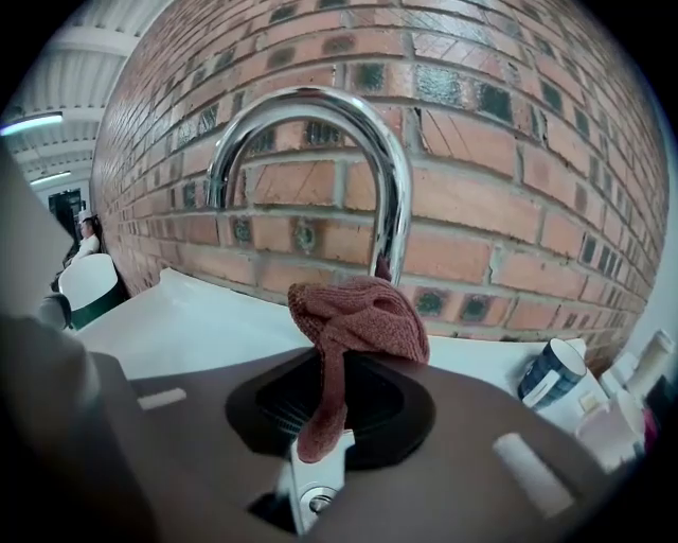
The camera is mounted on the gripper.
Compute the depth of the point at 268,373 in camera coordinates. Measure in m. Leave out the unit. 0.064
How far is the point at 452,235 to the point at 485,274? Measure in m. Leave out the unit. 0.067
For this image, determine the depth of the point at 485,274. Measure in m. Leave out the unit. 0.148
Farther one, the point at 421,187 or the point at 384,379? point at 421,187
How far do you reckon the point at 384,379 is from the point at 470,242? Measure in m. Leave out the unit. 0.166
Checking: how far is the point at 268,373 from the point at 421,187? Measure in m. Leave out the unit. 0.189
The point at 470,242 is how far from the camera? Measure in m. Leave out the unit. 0.143
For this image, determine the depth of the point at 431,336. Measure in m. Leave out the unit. 0.190
